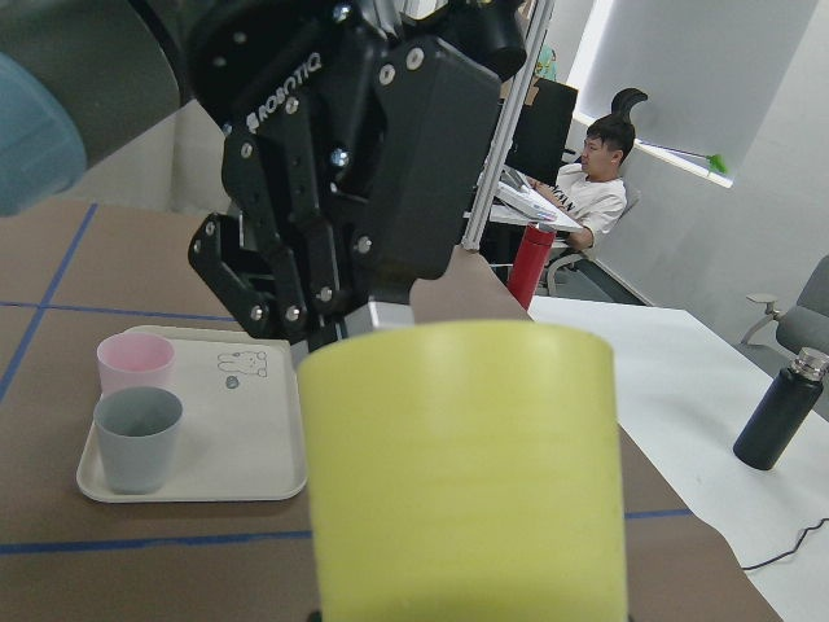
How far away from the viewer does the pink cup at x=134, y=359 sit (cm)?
66.1 cm.
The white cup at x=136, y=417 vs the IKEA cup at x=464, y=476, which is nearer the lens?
The IKEA cup.
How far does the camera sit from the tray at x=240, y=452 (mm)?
663 mm.
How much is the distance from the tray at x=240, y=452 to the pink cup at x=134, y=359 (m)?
0.156 m.
